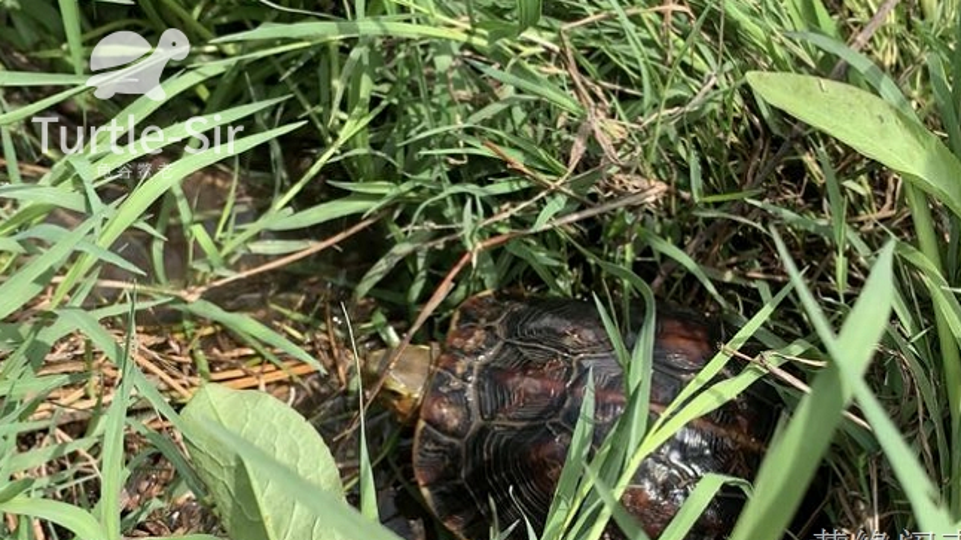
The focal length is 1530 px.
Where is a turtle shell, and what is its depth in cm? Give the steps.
Location: (539, 411)
Opposite edges: (426, 399), (759, 450)
Size in pixels = √((759 − 426)² + (450 − 399)²) = 337 px
Actual size ≈ 14.2 cm
Distance from the camera = focal length × actual size ÷ size in pixels = 1530 × 14.2 ÷ 337 = 64.5 cm
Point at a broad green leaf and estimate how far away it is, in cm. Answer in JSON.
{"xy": [869, 130], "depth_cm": 53.6}
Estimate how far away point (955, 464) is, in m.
0.566
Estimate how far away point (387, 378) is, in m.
0.680
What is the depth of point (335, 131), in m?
0.689
